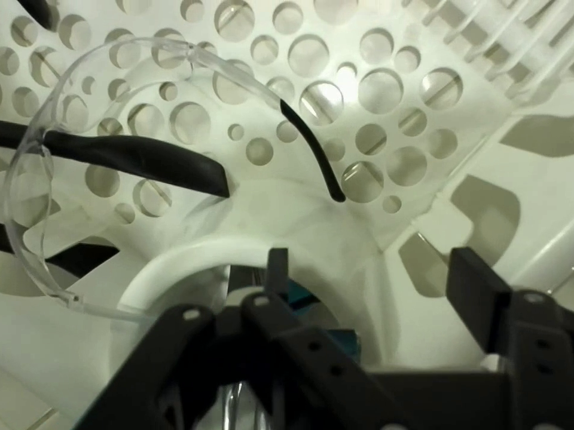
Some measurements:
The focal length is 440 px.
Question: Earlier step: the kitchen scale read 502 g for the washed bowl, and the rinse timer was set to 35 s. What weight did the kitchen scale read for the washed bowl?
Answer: The kitchen scale read 502 g.

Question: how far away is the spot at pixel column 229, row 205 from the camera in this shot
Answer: 24.1cm

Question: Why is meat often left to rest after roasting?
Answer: Resting helps the meat keep its juices when it is cut.

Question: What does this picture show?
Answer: A robot gripper is positioned over a white rack with round holes, which holds a clear curved item, black-handled items and a round holder with things inside.

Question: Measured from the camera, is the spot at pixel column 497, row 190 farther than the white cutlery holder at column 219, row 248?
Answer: yes

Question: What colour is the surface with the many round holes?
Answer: White

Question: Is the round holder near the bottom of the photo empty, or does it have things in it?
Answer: The round holder has things in it.

